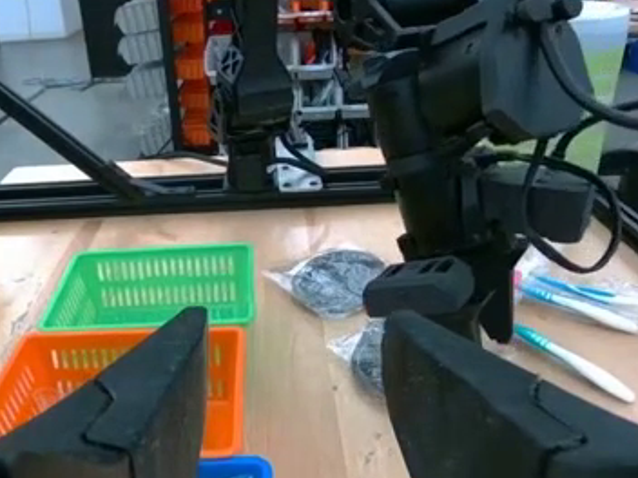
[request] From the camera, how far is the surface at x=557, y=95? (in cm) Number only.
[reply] 30.5
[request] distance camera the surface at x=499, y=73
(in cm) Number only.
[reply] 28.8
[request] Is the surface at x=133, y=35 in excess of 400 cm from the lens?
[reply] No
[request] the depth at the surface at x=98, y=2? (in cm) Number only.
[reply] 393.7
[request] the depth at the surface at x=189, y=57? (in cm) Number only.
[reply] 250.3
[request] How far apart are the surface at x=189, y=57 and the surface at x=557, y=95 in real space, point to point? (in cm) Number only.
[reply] 241.5
